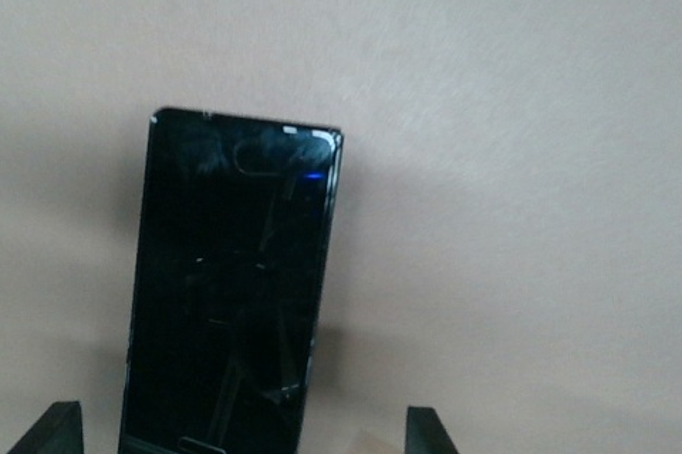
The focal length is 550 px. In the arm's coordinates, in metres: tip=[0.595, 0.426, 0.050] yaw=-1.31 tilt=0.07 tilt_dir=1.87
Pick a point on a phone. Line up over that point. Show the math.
Phone: at (239, 192)
Where the gripper would land: (256, 386)
Error right in the picture ≈ -0.004 m
Error up in the picture ≈ 0.065 m
Picture right, in the arm's axes = (cos(yaw), sin(yaw)) = (cos(-1.31), sin(-1.31)) = (0.258, -0.966)
Picture up, in the arm's axes = (-sin(yaw), cos(yaw)) = (0.966, 0.258)
Move = error right * picture right + error up * picture up = -0.004 * (0.258, -0.966) + 0.065 * (0.966, 0.258) = (0.062, 0.021) m
New position = tip + move = (0.595, 0.426) + (0.062, 0.021) = (0.657, 0.447) m
Distance to move = sqrt(0.062^2 + 0.021^2) = 0.065 m
Already lined up (within 0.02 m)? 0.065 >= 0.02, so no
